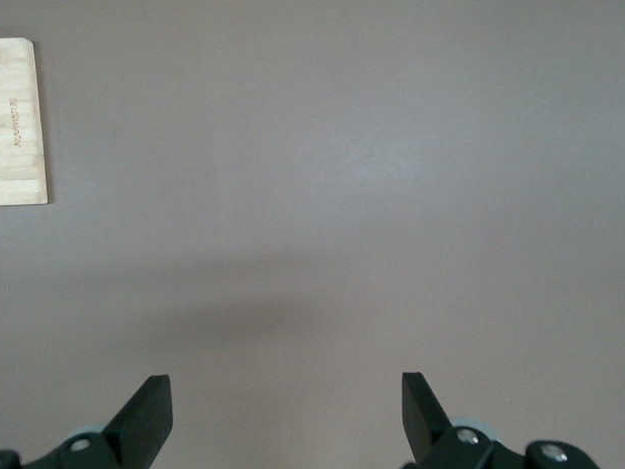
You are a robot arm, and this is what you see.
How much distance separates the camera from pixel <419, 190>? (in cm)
59.1cm.
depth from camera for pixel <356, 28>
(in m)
0.572m.
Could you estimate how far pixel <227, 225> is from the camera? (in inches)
23.6in.
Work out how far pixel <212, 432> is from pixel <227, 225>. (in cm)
33.6cm.
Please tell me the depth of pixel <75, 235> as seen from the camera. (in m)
0.602m.
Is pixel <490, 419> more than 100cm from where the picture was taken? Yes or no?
No.
